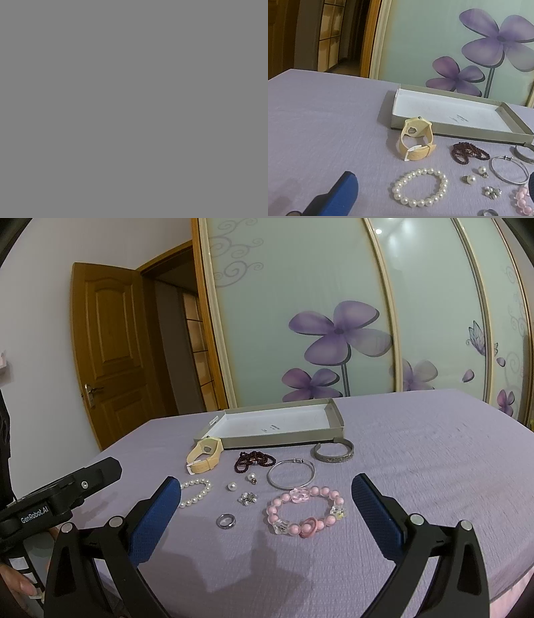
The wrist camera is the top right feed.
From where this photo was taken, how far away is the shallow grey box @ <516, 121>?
43.9 centimetres

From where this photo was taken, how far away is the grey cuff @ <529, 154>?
33.7 centimetres

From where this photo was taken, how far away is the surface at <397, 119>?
35.4 centimetres

